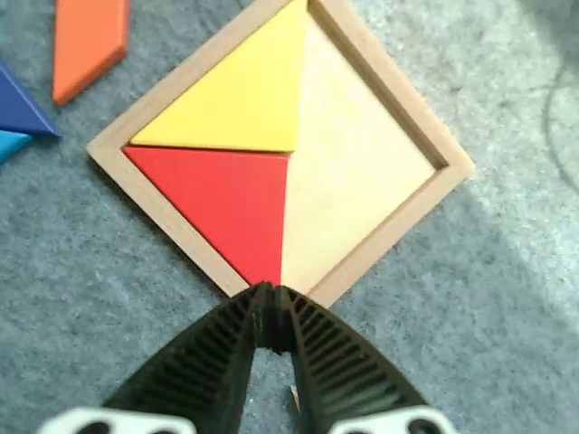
### I want to know how far the tray located at (353, 173) is from the surface at (382, 21).
71 mm

### I want to know how far the surface at (307, 364) is from the surface at (228, 107).
115 mm

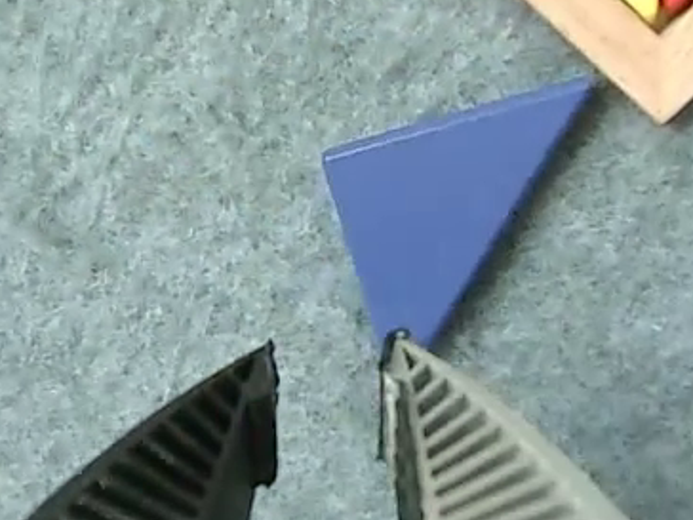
### I want to know how far the dark blue triangle located at (450, 199) is from the surface at (233, 303).
51 mm

### I want to know how far the surface at (65, 505) is from the surface at (613, 82).
110 mm

